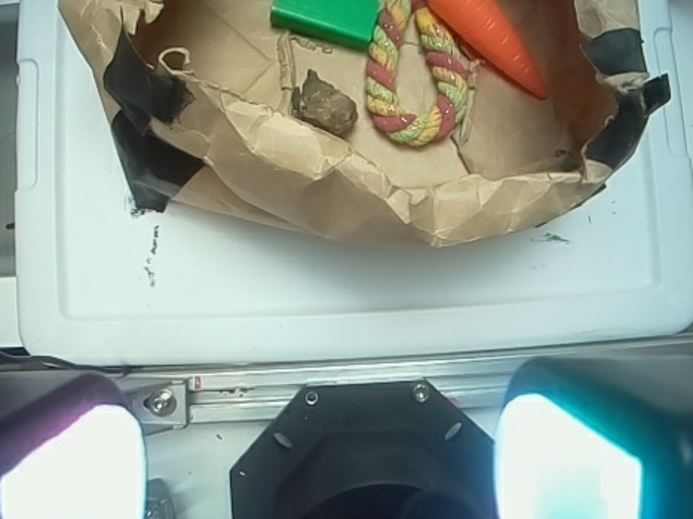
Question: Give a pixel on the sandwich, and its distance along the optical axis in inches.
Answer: I'd need a view that shows the sandwich, and this one doesn't.

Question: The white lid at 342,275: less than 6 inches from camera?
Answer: No

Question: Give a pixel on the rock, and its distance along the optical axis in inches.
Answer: 327,101, 10.4 inches

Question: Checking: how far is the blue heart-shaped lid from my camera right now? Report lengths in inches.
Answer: I can't tell, because I don't see any blue heart-shaped lid.

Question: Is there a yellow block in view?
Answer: No

